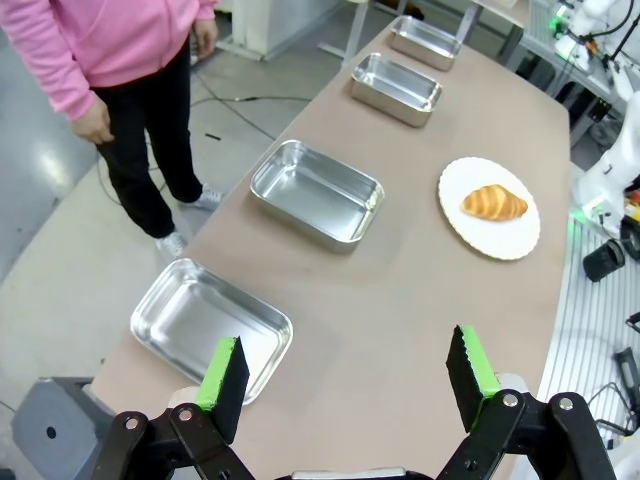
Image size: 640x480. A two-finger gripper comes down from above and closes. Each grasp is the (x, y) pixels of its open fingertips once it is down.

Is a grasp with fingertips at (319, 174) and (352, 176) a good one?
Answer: No

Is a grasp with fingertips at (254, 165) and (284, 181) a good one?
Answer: Yes

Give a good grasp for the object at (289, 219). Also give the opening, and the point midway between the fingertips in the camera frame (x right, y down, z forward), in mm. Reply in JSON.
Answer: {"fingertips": [[279, 236], [301, 211]], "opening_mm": 54, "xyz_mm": [-43, -32, 535]}

